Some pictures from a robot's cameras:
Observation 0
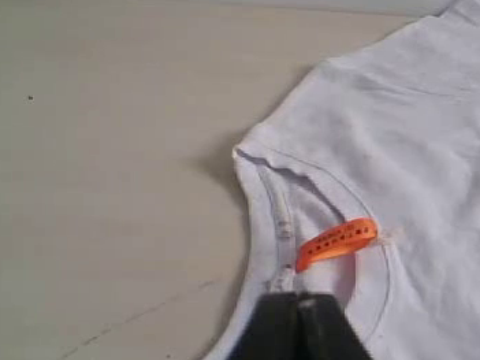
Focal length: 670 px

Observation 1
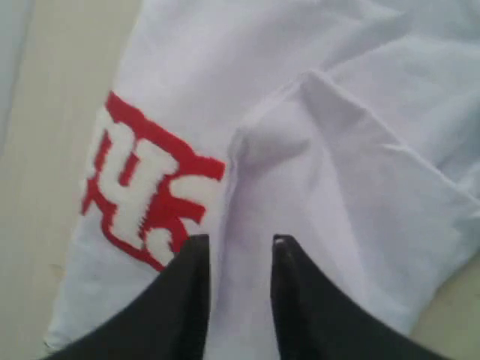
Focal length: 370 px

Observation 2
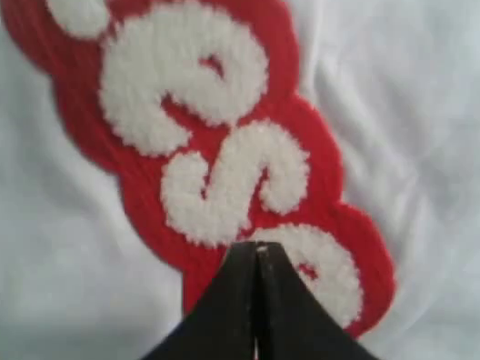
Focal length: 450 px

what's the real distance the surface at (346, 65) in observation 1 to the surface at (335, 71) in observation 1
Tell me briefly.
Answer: Looks like 0.6 cm.
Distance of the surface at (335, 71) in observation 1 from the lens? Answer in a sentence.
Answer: The depth is 17.7 cm.
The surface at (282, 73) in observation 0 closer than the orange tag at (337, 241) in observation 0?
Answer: nope
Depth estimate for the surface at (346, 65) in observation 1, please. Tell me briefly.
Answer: Maybe 17.5 cm.
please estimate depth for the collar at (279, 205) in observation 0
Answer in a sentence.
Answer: The depth is 41.4 cm.
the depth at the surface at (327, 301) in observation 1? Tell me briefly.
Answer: Depth: 7.8 cm.
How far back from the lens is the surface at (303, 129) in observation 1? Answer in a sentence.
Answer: I'd say 17.6 cm.
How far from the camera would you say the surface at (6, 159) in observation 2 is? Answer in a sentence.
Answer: That's 15.4 cm.
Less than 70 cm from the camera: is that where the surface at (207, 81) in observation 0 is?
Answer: yep
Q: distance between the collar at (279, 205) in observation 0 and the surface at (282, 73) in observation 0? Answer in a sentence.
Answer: I get 17.4 cm.
